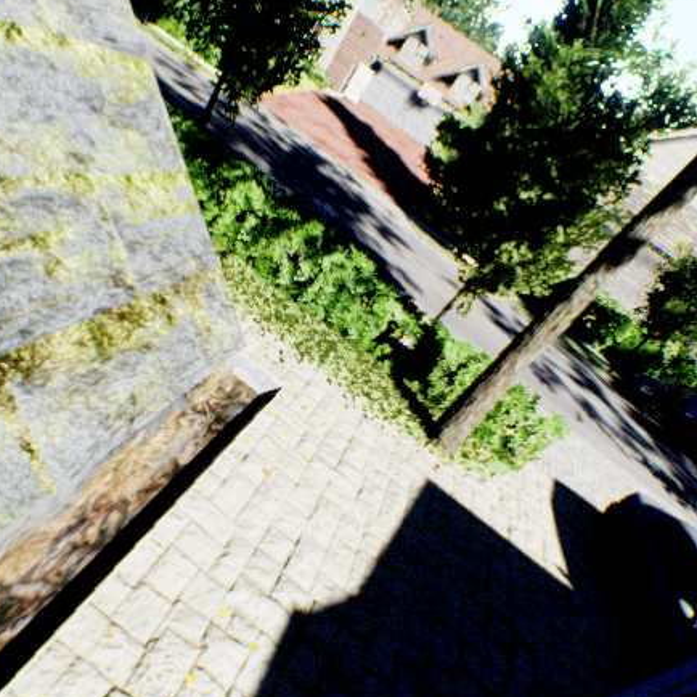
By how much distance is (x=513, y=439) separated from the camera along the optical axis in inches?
457

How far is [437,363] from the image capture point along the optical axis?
10.6m

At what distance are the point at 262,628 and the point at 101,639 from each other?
155 cm

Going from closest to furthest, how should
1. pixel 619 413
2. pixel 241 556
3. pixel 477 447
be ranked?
pixel 241 556 < pixel 477 447 < pixel 619 413

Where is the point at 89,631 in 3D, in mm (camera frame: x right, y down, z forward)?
(-2116, 2318, 3821)

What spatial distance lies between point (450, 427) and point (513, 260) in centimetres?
464

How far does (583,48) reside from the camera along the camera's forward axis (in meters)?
23.7

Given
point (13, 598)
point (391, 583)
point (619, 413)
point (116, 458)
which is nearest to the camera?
point (13, 598)

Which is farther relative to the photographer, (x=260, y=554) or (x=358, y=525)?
(x=358, y=525)

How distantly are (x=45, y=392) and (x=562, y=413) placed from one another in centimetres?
1634

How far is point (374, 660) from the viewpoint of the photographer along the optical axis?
530cm

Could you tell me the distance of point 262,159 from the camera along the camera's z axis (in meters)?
18.4

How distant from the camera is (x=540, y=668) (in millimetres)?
6783

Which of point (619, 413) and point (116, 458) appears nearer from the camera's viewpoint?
point (116, 458)

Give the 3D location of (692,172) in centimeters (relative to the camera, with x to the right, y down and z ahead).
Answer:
(476, -242, 806)

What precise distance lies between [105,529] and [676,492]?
18718 millimetres

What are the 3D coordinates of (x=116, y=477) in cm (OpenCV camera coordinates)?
(-64, 36, 133)

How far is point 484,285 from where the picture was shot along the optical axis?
39.6 ft

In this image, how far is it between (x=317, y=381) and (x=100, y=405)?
7884mm

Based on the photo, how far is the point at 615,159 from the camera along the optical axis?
36.9 ft

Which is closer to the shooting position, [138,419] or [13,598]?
[13,598]

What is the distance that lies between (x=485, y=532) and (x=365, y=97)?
142 ft

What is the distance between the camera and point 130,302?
1296mm
